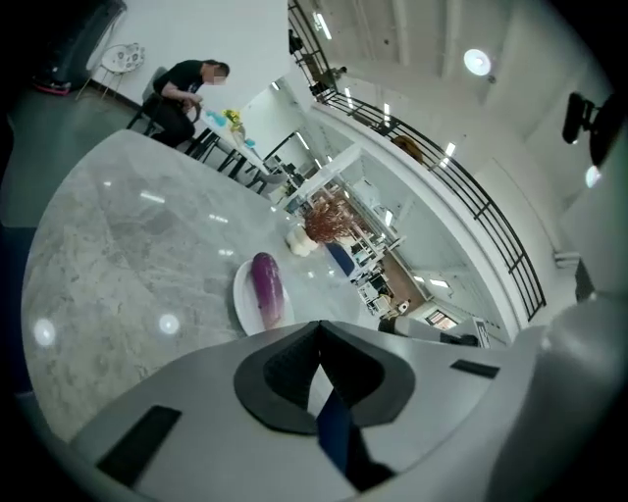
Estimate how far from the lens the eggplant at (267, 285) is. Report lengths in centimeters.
24.7 centimeters
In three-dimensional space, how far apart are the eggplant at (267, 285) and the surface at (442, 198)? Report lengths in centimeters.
318.2 centimeters
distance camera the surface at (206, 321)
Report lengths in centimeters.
15.6 centimeters
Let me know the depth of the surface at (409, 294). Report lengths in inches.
200.0 inches
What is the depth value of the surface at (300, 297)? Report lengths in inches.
15.3 inches
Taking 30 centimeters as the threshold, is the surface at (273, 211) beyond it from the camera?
yep
